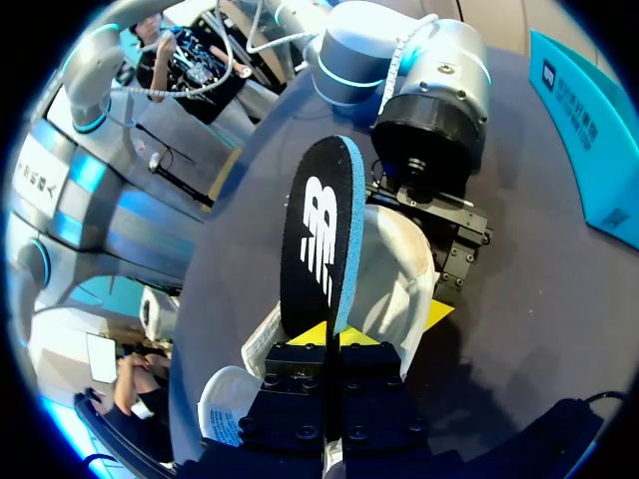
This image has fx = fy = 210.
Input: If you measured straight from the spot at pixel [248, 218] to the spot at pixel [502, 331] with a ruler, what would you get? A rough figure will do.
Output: Approximately 38 cm.
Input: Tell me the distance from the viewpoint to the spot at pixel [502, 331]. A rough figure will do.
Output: Approximately 14 cm.
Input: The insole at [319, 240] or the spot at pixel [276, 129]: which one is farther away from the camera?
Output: The spot at pixel [276, 129].
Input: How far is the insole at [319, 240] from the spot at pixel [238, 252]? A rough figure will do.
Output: Approximately 24 cm.
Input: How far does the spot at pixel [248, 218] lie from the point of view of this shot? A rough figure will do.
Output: Approximately 33 cm.
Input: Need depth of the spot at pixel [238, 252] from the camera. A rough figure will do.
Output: Approximately 31 cm.
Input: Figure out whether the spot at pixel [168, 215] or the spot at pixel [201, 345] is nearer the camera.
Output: The spot at pixel [201, 345].
